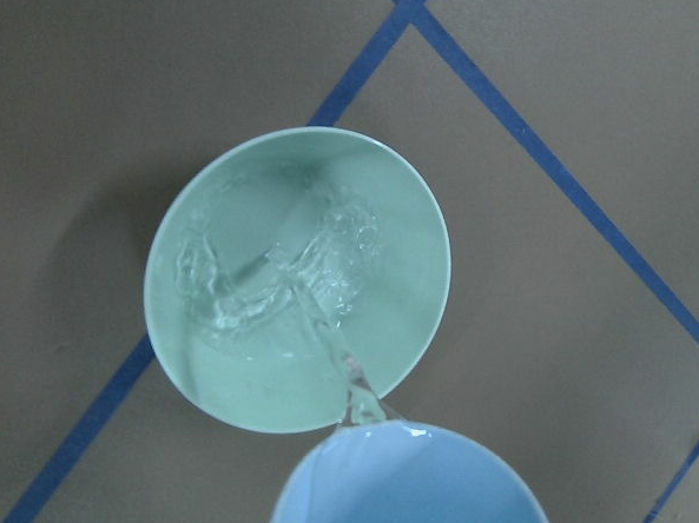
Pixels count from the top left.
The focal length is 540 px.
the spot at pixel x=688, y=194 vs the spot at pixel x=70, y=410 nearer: The spot at pixel x=70, y=410.
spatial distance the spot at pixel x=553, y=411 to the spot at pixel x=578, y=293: 8 cm.
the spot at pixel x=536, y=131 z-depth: 28 cm.
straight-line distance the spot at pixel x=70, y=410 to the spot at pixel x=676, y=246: 35 cm.
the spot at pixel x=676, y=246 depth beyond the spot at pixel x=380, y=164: 13 cm.
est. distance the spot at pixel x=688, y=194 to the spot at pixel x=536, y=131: 13 cm.
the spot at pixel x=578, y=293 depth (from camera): 32 cm.
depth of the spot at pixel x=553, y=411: 33 cm.
